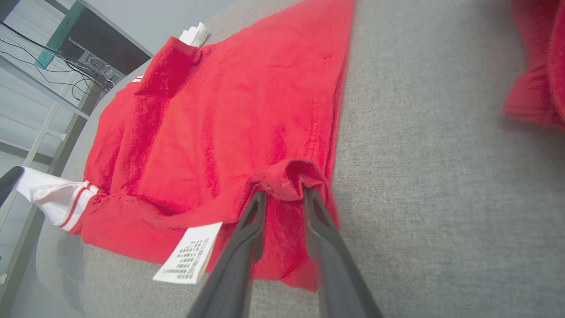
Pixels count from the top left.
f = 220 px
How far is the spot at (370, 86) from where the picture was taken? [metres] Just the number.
0.148
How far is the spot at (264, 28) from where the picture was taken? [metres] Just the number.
0.225
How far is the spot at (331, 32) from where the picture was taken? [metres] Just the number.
0.183
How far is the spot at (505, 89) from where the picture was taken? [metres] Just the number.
0.107
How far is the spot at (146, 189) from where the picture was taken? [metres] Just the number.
0.228
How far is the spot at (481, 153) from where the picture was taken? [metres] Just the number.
0.104
